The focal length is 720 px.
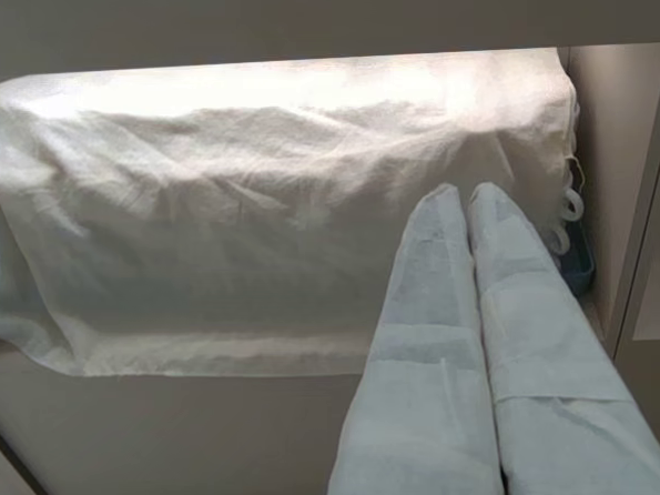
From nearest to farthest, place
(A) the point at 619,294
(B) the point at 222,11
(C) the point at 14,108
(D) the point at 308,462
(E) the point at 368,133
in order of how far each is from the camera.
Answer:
(B) the point at 222,11
(A) the point at 619,294
(E) the point at 368,133
(C) the point at 14,108
(D) the point at 308,462

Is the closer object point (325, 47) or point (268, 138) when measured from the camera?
point (325, 47)

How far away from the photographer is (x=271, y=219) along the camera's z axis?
857mm

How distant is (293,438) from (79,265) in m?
0.37

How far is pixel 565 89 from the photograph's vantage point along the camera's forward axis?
827 mm

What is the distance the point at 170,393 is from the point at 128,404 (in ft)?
0.22

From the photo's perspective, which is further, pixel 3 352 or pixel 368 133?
pixel 3 352

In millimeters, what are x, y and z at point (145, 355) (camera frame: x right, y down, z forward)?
(-221, 132, 905)

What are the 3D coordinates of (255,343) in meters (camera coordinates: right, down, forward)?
(-0.087, 0.117, 0.894)

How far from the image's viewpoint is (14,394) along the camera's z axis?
0.96 m

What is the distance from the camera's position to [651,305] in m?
0.86

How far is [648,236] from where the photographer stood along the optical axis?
28.27 inches

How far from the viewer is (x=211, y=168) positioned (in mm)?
869

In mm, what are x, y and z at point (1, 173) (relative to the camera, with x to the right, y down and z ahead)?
(-385, -88, 894)

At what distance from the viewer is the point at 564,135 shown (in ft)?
2.66

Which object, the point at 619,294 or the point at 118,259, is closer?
the point at 619,294

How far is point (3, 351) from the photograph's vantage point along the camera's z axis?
939 millimetres

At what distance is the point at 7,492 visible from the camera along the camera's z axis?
1118 millimetres

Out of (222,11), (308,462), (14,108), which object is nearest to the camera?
(222,11)

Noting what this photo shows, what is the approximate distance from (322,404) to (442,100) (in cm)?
41.8

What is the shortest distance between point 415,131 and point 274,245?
215 millimetres

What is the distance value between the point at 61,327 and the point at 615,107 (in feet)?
2.31

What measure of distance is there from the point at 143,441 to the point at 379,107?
0.56m
